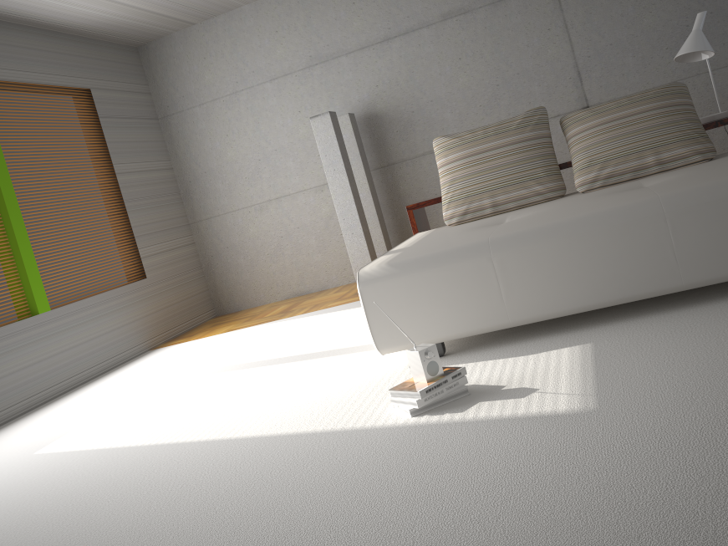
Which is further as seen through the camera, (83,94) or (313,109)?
(313,109)

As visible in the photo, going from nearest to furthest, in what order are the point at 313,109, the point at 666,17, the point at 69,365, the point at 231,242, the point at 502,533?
the point at 502,533, the point at 69,365, the point at 666,17, the point at 313,109, the point at 231,242

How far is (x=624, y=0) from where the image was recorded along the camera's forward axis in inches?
262

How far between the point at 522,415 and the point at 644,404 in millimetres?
405

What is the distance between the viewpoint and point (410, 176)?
24.7 ft

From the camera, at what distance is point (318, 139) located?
6724 millimetres

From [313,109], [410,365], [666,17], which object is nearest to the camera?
[410,365]

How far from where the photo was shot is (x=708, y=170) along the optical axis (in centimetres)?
368

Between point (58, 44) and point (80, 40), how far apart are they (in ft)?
1.25

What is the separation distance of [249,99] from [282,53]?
2.02ft

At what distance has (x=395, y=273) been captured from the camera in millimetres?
3581

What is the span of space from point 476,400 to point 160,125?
20.8ft

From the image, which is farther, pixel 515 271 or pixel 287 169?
pixel 287 169

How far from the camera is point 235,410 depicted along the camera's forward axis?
3.81 m

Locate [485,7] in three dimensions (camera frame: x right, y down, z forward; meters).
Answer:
(1.17, -2.57, 7.01)

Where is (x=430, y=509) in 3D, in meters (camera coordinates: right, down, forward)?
(0.18, 0.64, 2.06)

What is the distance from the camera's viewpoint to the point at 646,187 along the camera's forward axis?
12.3ft

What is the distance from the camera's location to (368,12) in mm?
7329

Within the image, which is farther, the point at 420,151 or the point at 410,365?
the point at 420,151

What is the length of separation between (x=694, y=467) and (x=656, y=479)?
0.10 meters

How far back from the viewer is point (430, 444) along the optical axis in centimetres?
255

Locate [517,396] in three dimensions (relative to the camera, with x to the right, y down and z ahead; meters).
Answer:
(0.57, 0.46, 2.77)

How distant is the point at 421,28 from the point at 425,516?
6.05 meters
